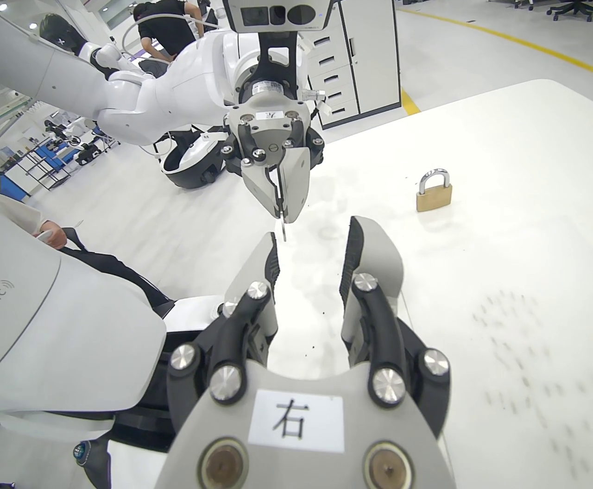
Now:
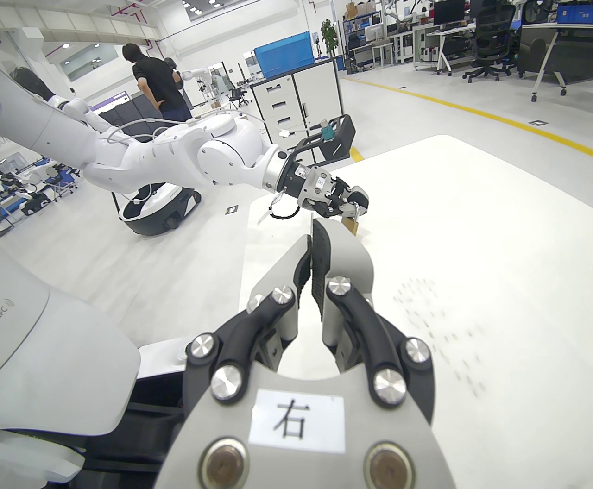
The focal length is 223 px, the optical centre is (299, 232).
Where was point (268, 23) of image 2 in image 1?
out of view
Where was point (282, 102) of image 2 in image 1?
[326, 38]
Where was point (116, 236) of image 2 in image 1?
[160, 188]
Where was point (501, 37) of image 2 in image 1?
out of view
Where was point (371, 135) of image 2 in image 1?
[430, 80]
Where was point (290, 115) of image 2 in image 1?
[334, 53]
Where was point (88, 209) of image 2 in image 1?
[133, 161]
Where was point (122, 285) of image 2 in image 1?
[164, 236]
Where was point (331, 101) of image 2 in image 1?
[385, 37]
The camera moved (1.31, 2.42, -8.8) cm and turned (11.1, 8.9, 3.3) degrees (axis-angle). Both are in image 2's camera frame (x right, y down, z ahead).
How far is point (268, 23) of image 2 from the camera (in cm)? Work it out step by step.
Match in image 1: out of view, so can't triangulate
Depth: about 520.5 cm
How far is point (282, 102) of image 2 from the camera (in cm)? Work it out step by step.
Match in image 1: (326, 38)
Lens distortion: too large to triangulate
Depth: about 204.3 cm
